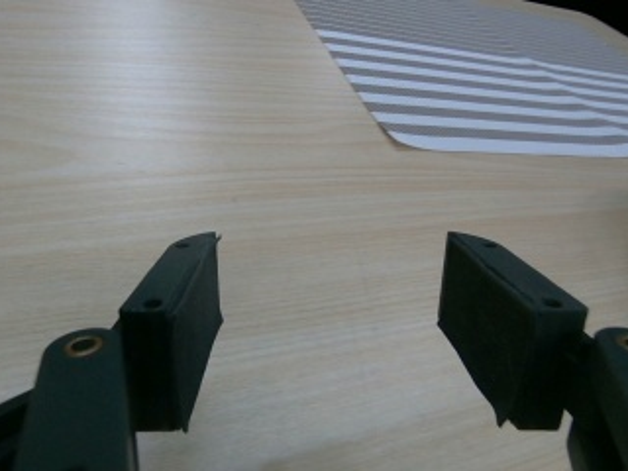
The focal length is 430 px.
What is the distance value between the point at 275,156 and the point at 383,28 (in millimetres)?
236

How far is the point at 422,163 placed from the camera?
243 millimetres

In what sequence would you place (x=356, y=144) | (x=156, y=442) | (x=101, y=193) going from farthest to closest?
(x=356, y=144)
(x=101, y=193)
(x=156, y=442)

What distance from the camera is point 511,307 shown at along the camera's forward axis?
76mm

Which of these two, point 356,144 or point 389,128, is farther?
point 389,128

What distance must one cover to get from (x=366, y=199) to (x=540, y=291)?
0.442 feet

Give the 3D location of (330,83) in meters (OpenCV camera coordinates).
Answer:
(0.011, -0.100, 0.279)

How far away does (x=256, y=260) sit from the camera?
0.534ft

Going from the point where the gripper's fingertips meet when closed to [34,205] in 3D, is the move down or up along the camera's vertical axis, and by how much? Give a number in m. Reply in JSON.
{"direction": "up", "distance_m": 0.019}

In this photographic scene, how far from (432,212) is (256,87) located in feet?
0.412

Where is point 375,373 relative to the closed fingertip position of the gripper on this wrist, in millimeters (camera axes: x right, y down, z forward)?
(15, 39, 31)

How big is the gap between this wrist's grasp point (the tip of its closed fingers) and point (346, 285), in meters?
0.055

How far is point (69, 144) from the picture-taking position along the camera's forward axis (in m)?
0.177

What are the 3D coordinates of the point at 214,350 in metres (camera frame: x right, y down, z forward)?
(-0.031, 0.036, 0.133)

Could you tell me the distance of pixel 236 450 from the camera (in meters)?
0.116

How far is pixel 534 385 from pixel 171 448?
9.0cm

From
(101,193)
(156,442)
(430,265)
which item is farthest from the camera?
(430,265)

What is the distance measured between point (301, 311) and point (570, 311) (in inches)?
3.79

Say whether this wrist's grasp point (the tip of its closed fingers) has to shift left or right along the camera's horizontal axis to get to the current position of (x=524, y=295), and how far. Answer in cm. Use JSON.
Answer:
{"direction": "right", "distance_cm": 3.1}

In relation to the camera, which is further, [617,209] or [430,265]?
[617,209]

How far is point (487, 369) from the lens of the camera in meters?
0.083

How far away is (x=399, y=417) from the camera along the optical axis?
13.6 centimetres

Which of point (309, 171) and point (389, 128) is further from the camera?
point (389, 128)

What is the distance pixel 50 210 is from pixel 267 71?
16.4 cm

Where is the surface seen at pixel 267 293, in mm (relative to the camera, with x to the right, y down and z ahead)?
(-17, 21, 154)

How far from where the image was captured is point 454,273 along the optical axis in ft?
0.318

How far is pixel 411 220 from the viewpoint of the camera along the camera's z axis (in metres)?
0.206
